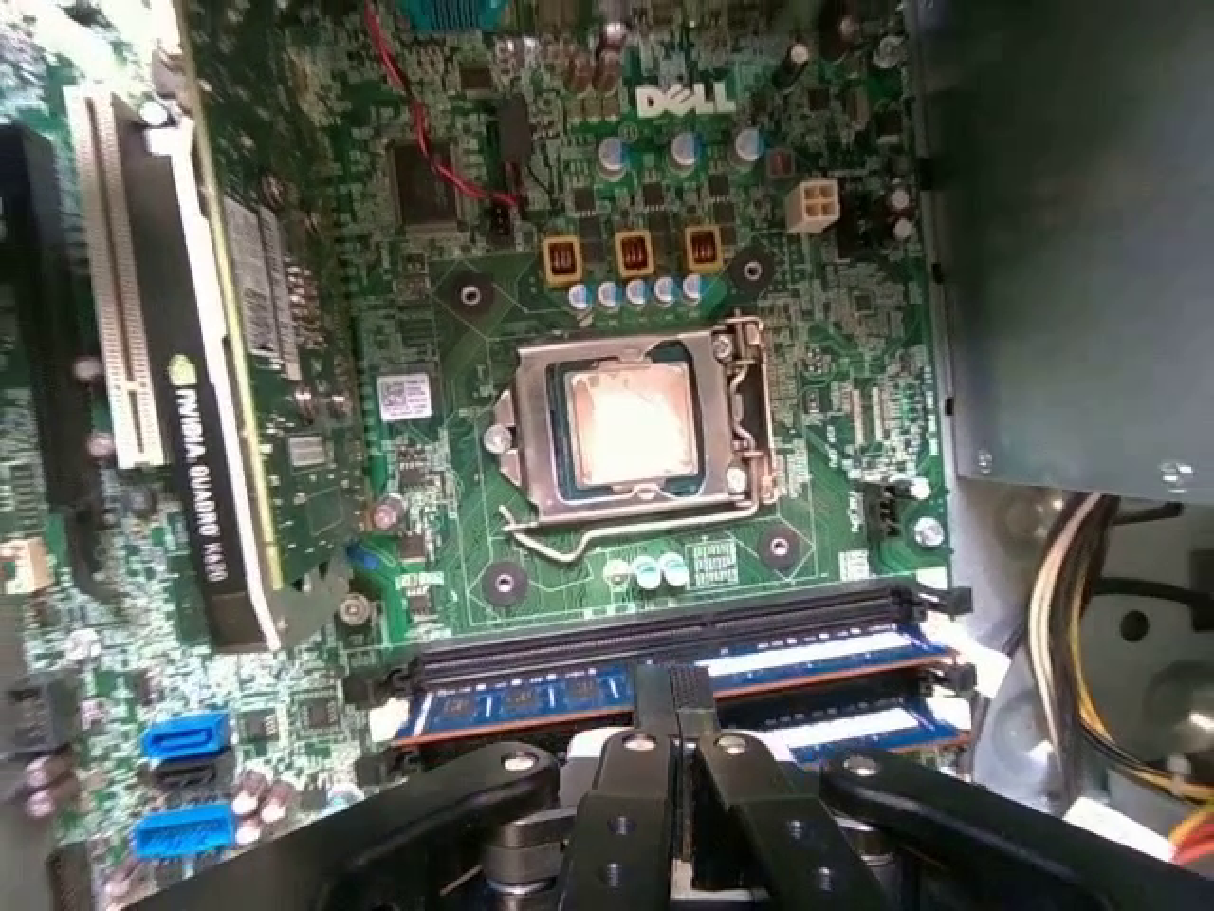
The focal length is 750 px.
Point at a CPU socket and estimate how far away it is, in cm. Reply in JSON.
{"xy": [626, 426], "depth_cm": 19.4}
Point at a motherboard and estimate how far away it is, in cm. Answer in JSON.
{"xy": [482, 323], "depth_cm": 19.3}
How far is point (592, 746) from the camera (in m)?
0.125
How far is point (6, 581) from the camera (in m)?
0.180
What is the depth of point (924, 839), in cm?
9.6
